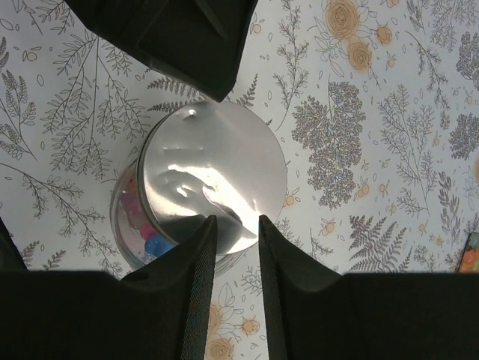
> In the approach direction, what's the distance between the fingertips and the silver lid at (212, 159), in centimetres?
2.7 centimetres
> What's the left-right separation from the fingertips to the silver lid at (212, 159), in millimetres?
left by 13 millimetres
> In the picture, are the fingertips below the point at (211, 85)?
yes
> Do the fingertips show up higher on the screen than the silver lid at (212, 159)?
no
